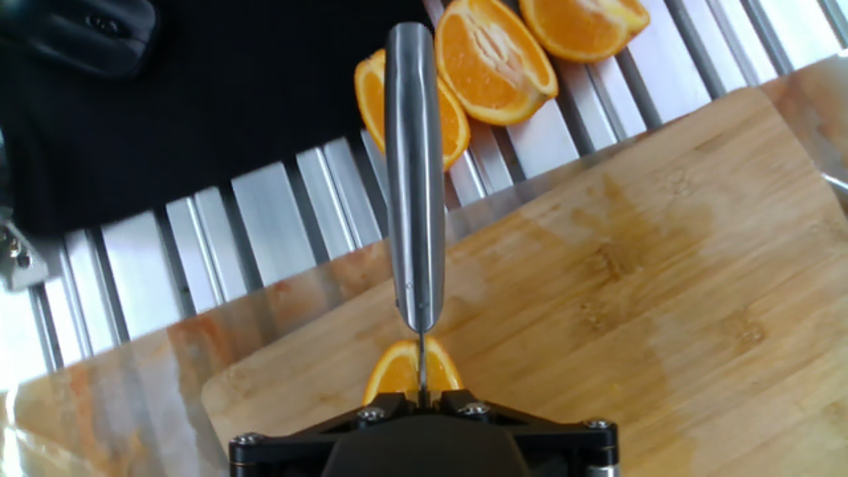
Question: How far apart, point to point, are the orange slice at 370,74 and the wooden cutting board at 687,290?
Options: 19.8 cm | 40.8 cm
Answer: 19.8 cm

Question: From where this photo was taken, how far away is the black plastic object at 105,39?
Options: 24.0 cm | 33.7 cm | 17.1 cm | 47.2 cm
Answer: 33.7 cm

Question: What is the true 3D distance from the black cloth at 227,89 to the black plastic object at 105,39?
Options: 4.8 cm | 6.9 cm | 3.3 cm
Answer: 6.9 cm

